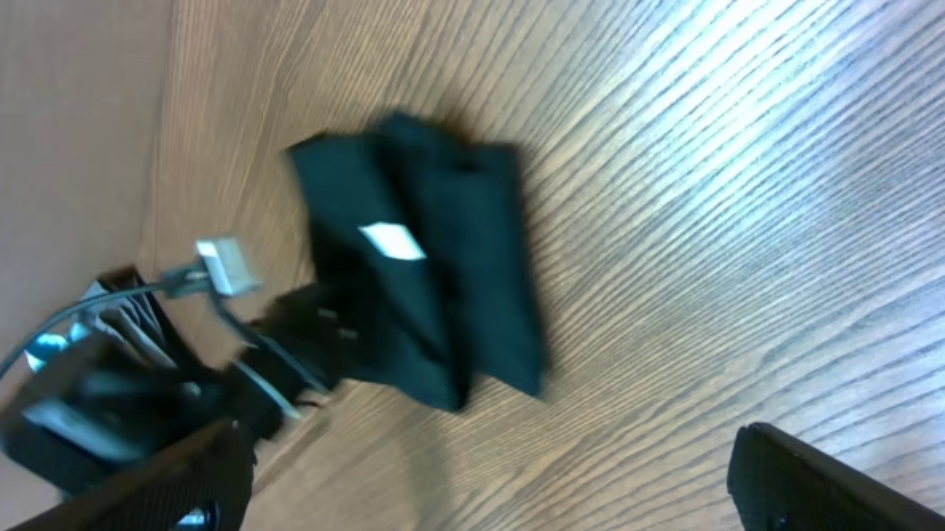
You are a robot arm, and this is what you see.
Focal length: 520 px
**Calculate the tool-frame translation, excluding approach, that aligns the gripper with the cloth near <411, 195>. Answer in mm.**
In the end effector's frame, pointing the fingers straight at the cloth near <411, 195> calls for a shift of 58 mm left and 39 mm down.

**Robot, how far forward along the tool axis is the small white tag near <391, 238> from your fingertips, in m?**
The small white tag near <391, 238> is 0.269 m ahead.

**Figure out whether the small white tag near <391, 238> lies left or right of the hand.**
For the small white tag near <391, 238>, it's left.

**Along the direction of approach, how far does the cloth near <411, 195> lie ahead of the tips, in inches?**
I'd say 10.9 in.

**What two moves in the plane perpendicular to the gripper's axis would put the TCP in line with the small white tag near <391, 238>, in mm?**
To line the gripper up with the small white tag near <391, 238> in its own frame, it should move 73 mm left and 68 mm down.

